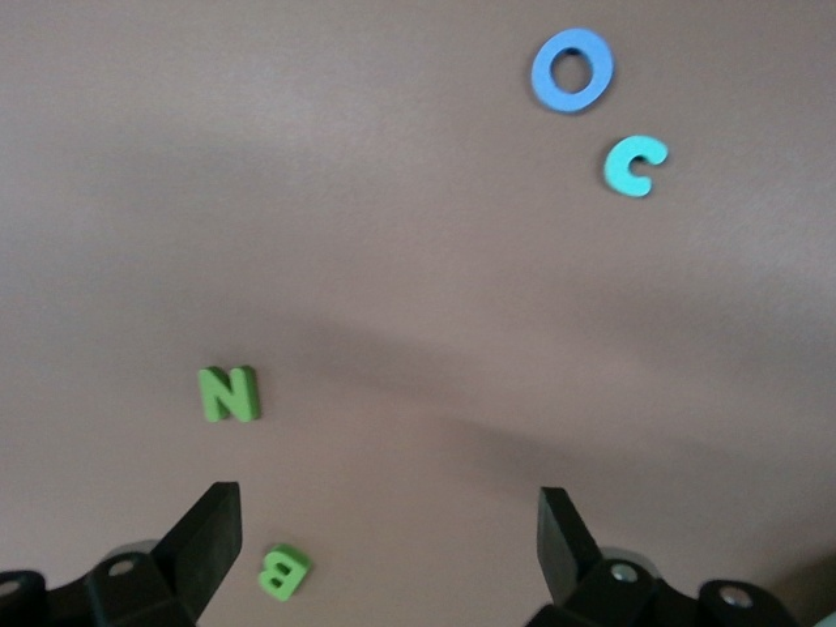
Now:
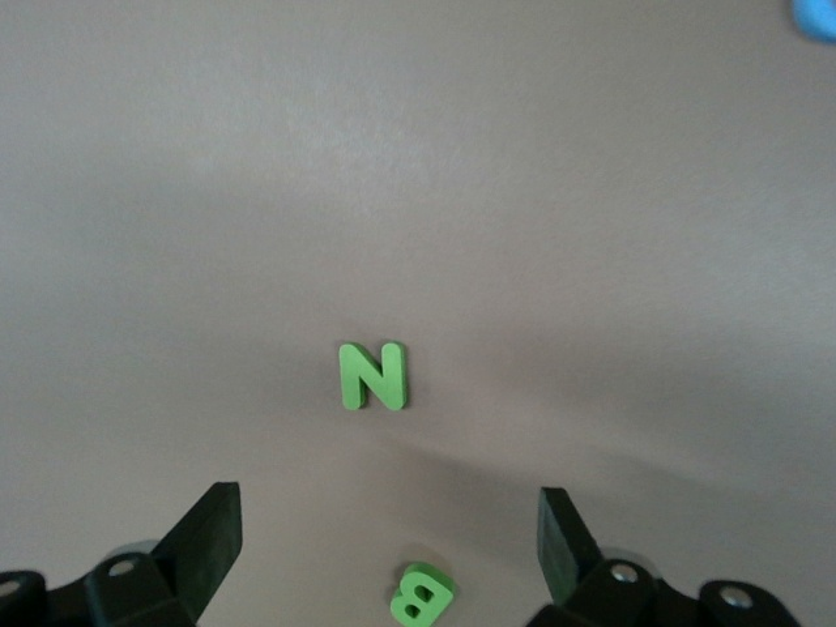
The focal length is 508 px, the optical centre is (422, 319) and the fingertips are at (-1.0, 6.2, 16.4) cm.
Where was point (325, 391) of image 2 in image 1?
[193, 404]
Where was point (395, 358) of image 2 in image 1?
[241, 380]
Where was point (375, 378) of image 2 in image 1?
[227, 396]
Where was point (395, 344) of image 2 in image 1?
[240, 368]
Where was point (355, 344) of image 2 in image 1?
[213, 368]
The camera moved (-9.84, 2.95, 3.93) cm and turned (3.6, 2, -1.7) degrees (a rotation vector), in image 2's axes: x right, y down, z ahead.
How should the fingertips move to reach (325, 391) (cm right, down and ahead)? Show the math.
In image 1: (193, 404)
Lens distortion: small
Without the rotation = (193, 404) rotated by (-3.6, -2, 1.7) degrees = (165, 432)
Disparity in x = 165 - 325 = -160 px
Pixels from centre = 165 - 422 = -257 px
Depth = (focal length * move right - pixels from centre * move ahead) / disparity = (508 * (-9.84) - (-257) * 3.93) / (-160) = (-4998.72 - (-1010.01)) / (-160) = -3988.71 / (-160) = 24.9 cm
Right of the camera = (x - centre x) * depth / focal length = (325 - 422) * 24.9 / 508 = -4.8 cm
Down from the camera = (y - centre y) * depth / focal length = (391 - 319) * 24.9 / 508 = 3.5 cm
From the fingertips = (right, down, depth) - fingertips = (-4.8, 3.5, 24.9) - (-1.0, 6.2, 16.4) = (-3.8, -2.7, 8.5) cm
Is that point where the fingertips would close? no
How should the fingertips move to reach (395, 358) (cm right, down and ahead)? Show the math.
In image 1: (241, 380)
Lens distortion: small
Without the rotation = (241, 380) rotated by (-3.6, -2, 1.7) degrees = (217, 408)
Disparity in x = 217 - 395 = -178 px
Pixels from centre = 217 - 422 = -205 px
Depth = (focal length * move right - pixels from centre * move ahead) / disparity = (508 * (-9.84) - (-205) * 3.93) / (-178) = (-4998.72 - (-805.65)) / (-178) = -4193.07 / (-178) = 23.6 cm
Right of the camera = (x - centre x) * depth / focal length = (395 - 422) * 23.6 / 508 = -1.3 cm
Down from the camera = (y - centre y) * depth / focal length = (358 - 319) * 23.6 / 508 = 1.8 cm
From the fingertips = (right, down, depth) - fingertips = (-1.3, 1.8, 23.6) - (-1.0, 6.2, 16.4) = (-0.3, -4.4, 7.2) cm
Is that point where the fingertips would close? no
